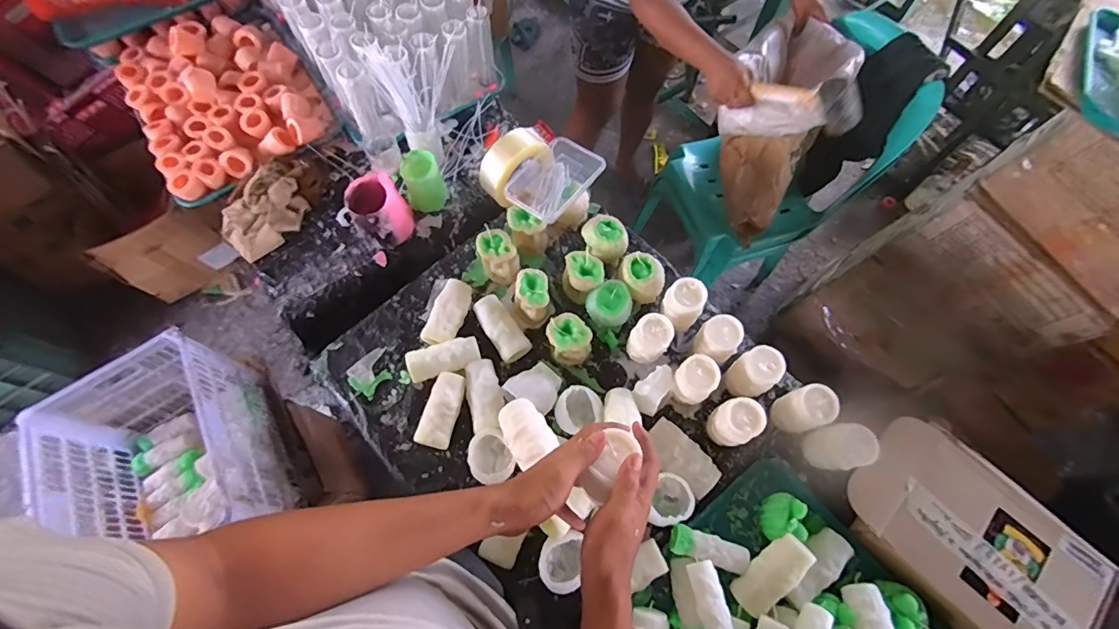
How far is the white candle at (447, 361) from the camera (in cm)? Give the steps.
Edges: (406, 369), (478, 348)
Real span ≈ 12.1 cm
Span in pixels = √((478 − 406)² + (369 − 348)²) = 75 px
Focal length ≈ 490 px
Depth = focal length × real span / span in pixels = 490 × 12.1 / 75 = 79.1 cm
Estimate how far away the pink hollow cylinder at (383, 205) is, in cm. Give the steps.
Edges: (356, 178), (400, 245)
Real span ≈ 14.0 cm
Span in pixels = √((400 − 356)² + (245 − 178)²) = 80 px
Depth = focal length × real span / span in pixels = 490 × 14.0 / 80 = 85.8 cm
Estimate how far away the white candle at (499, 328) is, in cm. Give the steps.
Edges: (481, 297), (521, 357)
Real span ≈ 12.0 cm
Span in pixels = √((521 − 481)² + (357 − 297)²) = 72 px
Depth = focal length × real span / span in pixels = 490 × 12.0 / 72 = 81.7 cm
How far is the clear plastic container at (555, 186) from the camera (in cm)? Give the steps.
Edges: (582, 147), (524, 210)
Real span ≈ 14.7 cm
Span in pixels = √((582 − 524)² + (210 − 147)²) = 86 px
Depth = focal length × real span / span in pixels = 490 × 14.7 / 86 = 83.8 cm
